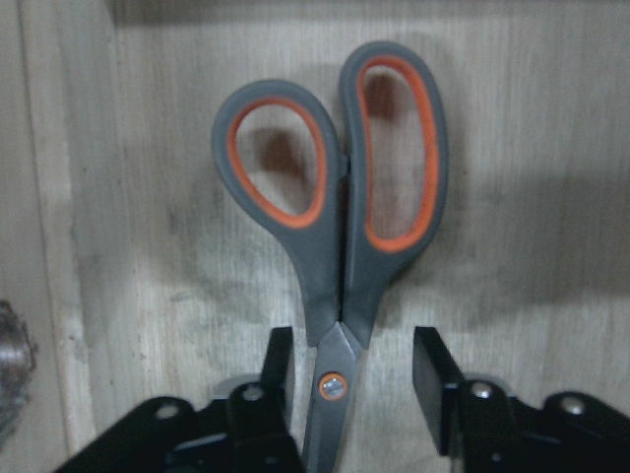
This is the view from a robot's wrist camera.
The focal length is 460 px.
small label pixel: Small label not visible
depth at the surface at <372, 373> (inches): 7.0
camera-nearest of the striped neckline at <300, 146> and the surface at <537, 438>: Not visible
